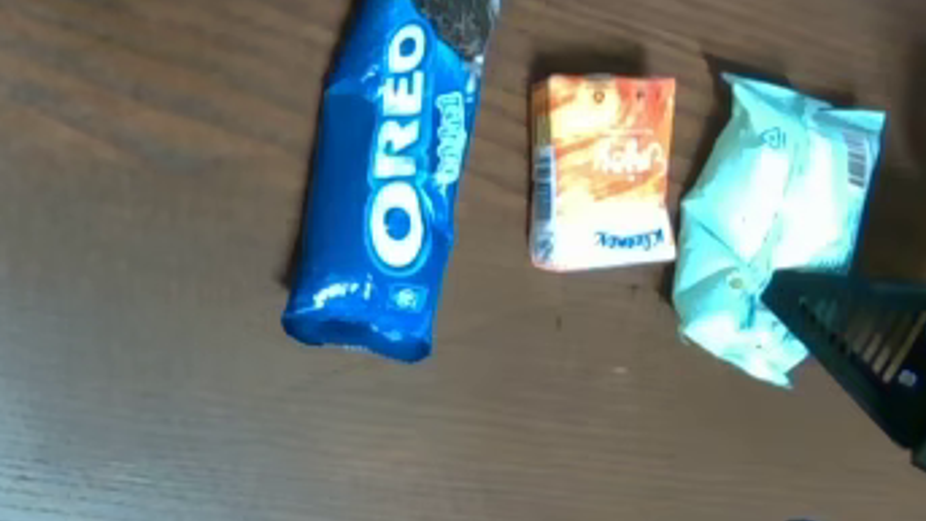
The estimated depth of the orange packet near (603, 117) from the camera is 33.1 centimeters.
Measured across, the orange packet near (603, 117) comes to 5.3 centimeters.
